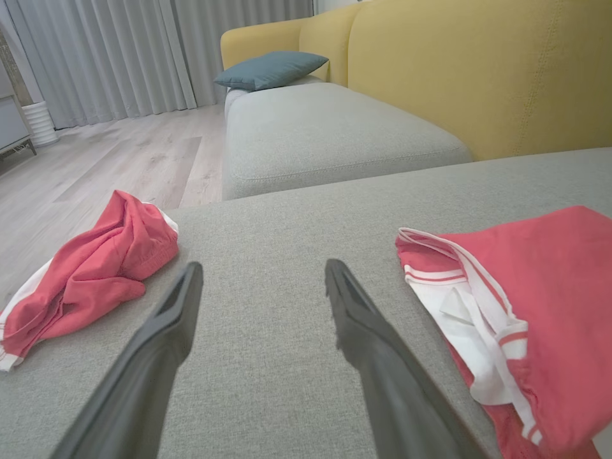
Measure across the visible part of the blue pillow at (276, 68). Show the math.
Real size ≈ 61.7 cm
Endpoints: (217, 84), (324, 57)
Apparent size = sqrt((324 - 217)^2 + (84 - 57)^2) = 110 px
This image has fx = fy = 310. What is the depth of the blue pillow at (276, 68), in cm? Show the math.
Distance = focal length * real size / apparent size = 310 * 61.7 / 110 = 173.9 cm
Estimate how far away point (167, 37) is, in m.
3.22
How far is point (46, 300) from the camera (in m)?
0.29
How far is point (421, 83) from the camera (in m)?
0.90
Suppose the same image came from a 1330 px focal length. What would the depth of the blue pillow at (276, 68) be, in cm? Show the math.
Distance = focal length * real size / apparent size = 1330 * 61.7 / 110 = 746.0 cm
